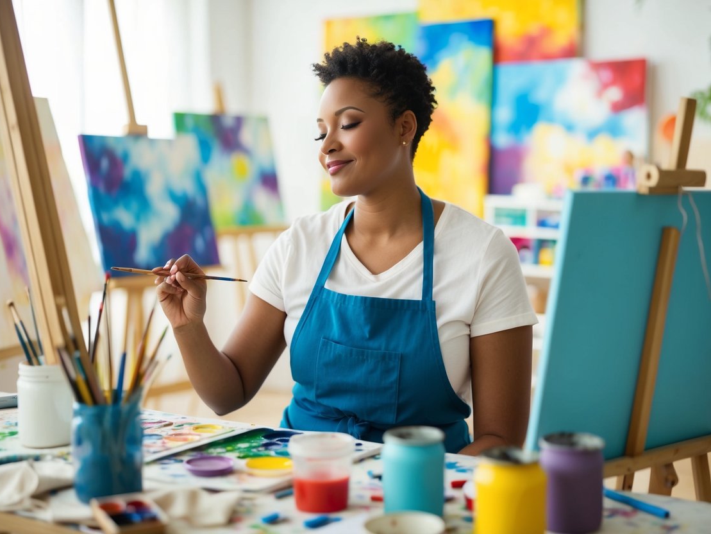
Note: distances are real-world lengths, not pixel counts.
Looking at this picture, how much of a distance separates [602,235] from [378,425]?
0.75 metres

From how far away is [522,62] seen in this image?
421cm

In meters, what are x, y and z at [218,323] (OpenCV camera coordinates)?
(-0.81, 0.34, 5.08)

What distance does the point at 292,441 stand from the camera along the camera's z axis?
1.24 metres

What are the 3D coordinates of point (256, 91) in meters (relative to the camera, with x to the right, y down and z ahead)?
(-0.61, -1.07, 5.21)

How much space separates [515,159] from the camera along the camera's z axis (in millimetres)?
4252

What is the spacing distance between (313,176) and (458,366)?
332 cm

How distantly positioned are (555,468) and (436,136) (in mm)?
3528

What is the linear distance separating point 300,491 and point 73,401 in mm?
507

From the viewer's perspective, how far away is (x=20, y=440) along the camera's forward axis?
4.93 feet

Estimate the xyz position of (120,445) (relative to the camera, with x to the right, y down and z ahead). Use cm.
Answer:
(-34, 26, 122)

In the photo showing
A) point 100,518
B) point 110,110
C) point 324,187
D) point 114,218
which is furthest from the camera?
point 324,187

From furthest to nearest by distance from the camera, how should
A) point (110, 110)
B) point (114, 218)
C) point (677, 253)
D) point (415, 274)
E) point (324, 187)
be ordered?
1. point (324, 187)
2. point (110, 110)
3. point (114, 218)
4. point (415, 274)
5. point (677, 253)

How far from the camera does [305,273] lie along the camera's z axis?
1.99m

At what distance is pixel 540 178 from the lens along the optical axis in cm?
418

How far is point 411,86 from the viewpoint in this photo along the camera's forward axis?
1984mm

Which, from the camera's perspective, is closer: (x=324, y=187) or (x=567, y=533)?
(x=567, y=533)

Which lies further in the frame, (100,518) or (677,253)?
(677,253)

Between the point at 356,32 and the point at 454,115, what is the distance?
0.81m

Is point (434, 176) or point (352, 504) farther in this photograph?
point (434, 176)

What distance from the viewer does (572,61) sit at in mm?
4056

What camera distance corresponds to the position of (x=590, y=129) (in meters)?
4.01

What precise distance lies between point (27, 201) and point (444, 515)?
2.81 ft
